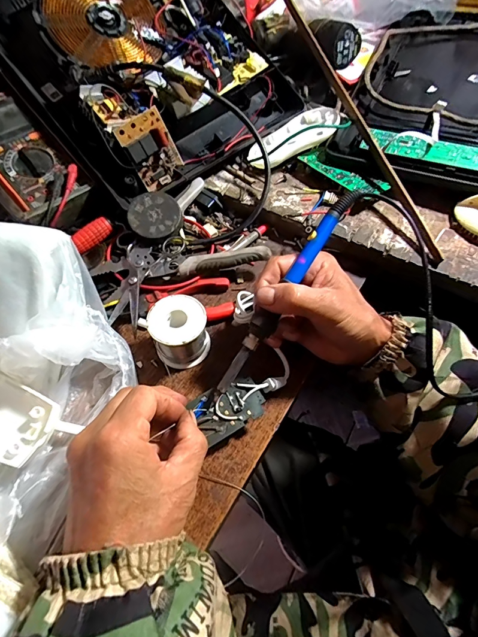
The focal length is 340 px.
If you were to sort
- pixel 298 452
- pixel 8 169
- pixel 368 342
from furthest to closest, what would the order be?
pixel 298 452, pixel 8 169, pixel 368 342

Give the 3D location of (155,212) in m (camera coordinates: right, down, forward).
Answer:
(-0.092, -0.117, 0.375)

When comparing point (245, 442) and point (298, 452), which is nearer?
point (245, 442)

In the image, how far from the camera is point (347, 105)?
0.416 metres

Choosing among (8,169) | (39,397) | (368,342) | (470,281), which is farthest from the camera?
(8,169)

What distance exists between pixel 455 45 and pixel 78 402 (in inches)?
31.86

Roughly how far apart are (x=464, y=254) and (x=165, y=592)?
1.290 ft

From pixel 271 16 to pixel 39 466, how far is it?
70.3 cm

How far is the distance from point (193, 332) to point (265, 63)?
14.68 inches

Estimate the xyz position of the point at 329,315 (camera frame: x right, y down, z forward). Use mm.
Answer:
(70, -2, 264)

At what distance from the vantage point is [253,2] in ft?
1.727

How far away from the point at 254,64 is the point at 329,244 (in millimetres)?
259

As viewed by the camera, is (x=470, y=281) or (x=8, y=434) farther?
(x=470, y=281)

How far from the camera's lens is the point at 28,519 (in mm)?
251

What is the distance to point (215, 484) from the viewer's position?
0.273 m

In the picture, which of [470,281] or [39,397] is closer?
[39,397]

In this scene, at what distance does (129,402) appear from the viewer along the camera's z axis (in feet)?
0.747

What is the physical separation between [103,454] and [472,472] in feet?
1.104

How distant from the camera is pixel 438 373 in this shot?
300 millimetres

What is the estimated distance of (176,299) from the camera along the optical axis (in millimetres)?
314

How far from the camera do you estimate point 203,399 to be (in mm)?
292

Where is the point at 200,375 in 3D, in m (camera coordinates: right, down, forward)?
(-0.036, 0.054, 0.325)

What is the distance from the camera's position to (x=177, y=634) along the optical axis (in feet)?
0.570
